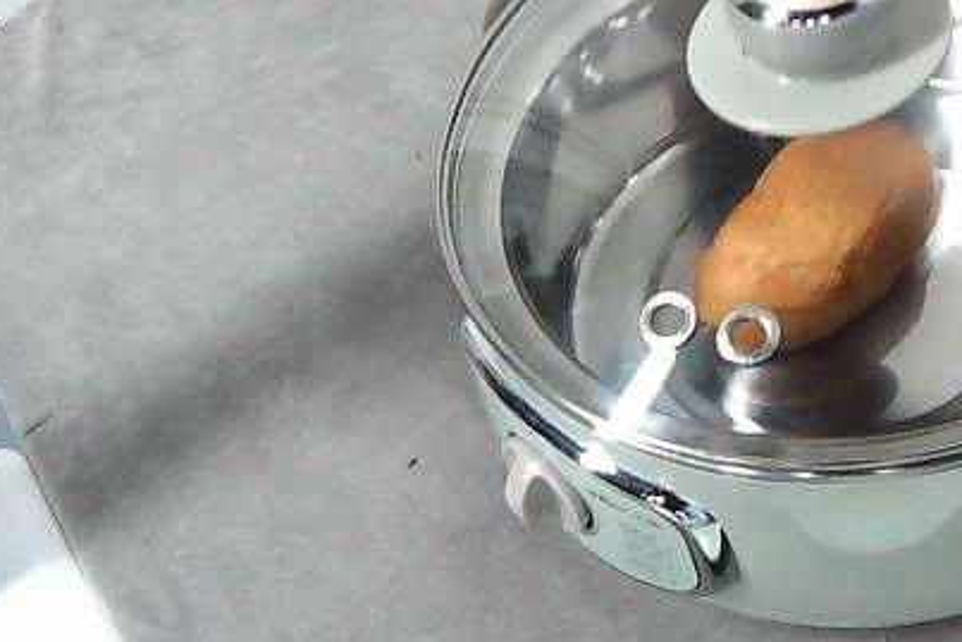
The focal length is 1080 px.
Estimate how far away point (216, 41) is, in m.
0.658
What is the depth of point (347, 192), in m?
0.567
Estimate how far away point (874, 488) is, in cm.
27.8
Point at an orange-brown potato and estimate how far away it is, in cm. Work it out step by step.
Position in the image: (841, 211)
Edges: (754, 187), (888, 287)
Size in pixels = sqrt((888 - 754)^2 + (287 - 187)^2) = 167 px
True size ≈ 5.7 cm
Depth = focal length * true size / size in pixels = 1080 * 5.7 / 167 = 36.9 cm
